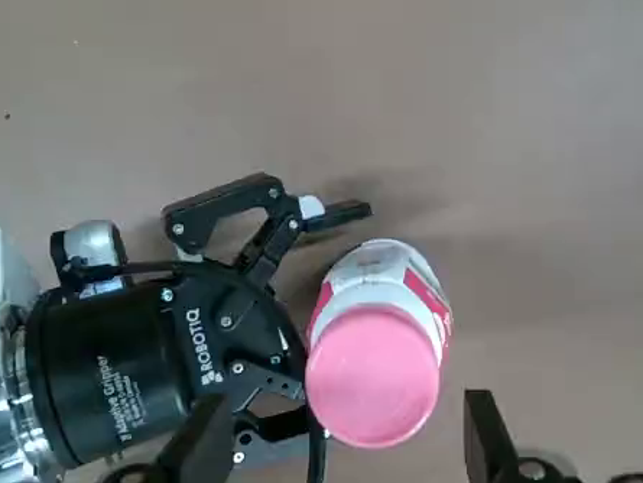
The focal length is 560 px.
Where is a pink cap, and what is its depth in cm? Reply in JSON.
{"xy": [372, 368], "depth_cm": 15.8}
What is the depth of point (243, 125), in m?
0.36
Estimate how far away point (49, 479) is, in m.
0.24
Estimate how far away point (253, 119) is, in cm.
35.9
